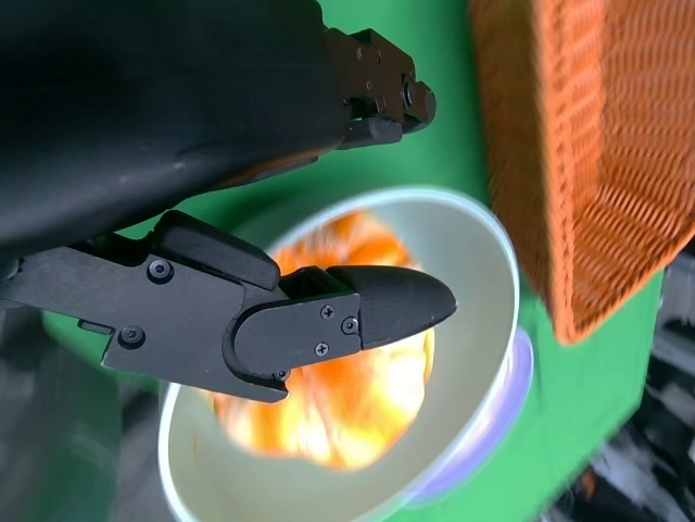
- Which is farther out, the surface at (556, 438) or the surface at (670, 491)?
Options: the surface at (556, 438) | the surface at (670, 491)
- the surface at (670, 491)
- Which is farther out, the surface at (375, 102) or the surface at (590, 340)?
Options: the surface at (590, 340) | the surface at (375, 102)
- the surface at (590, 340)
- Which is farther out, the surface at (199, 305) or the surface at (573, 320)?
Options: the surface at (199, 305) | the surface at (573, 320)
- the surface at (573, 320)
- Range to the surface at (255, 300)?
Options: 2.7 cm | 11.2 cm | 5.5 cm
- 11.2 cm
- Distance from the surface at (670, 491) to the surface at (375, 102)?
Options: 124.3 cm | 256.9 cm
- 256.9 cm
- Any idea how far the surface at (556, 438) is from the surface at (255, 300)?
Options: 16.1 cm | 62.8 cm | 124.0 cm | 31.8 cm
- 62.8 cm
